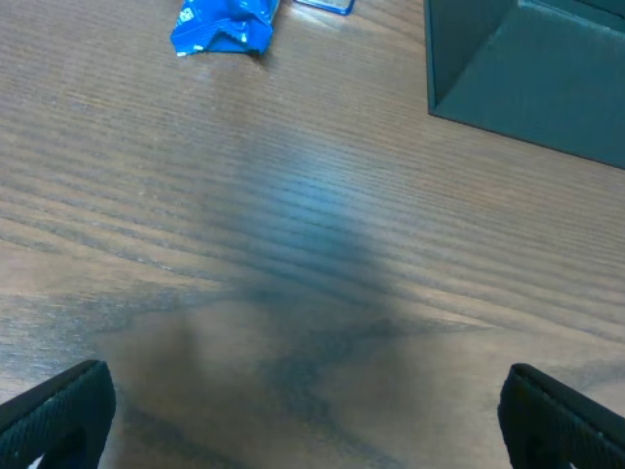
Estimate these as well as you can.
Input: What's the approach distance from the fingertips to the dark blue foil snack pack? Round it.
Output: 19 cm
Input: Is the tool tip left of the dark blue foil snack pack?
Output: No
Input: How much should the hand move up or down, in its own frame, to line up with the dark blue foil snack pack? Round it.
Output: 7 cm up
